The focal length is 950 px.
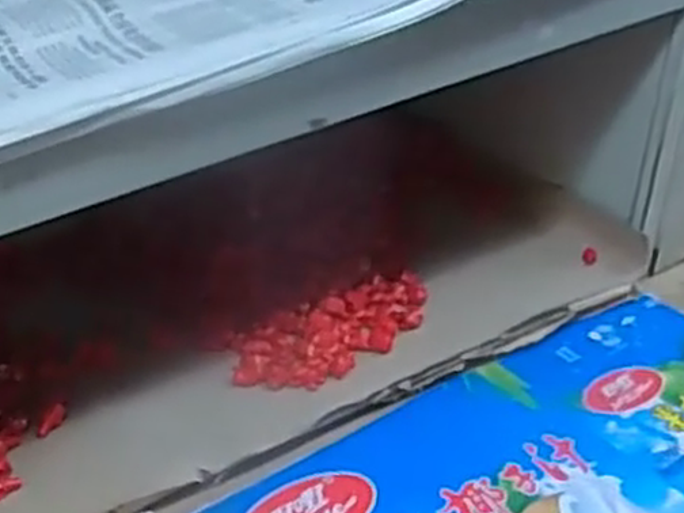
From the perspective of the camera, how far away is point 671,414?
2.172ft

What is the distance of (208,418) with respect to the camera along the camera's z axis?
2.069 feet

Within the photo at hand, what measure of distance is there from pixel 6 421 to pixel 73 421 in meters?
0.046

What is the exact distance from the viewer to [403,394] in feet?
2.176

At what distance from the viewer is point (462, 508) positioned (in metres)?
0.588

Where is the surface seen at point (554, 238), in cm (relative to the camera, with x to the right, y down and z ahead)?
(15.9, -1.2, 79.6)

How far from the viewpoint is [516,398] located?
0.671m

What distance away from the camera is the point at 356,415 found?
64.3 cm

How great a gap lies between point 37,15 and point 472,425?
37.3 centimetres

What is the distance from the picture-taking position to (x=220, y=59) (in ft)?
1.558

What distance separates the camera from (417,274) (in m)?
0.744

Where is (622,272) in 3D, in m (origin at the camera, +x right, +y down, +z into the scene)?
(0.202, 0.014, 0.767)

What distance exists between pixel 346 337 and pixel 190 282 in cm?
13.2

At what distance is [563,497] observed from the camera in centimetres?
60.0

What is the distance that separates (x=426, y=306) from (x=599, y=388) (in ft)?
0.421

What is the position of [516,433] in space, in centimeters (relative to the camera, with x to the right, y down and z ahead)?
(10.8, 11.6, 64.3)
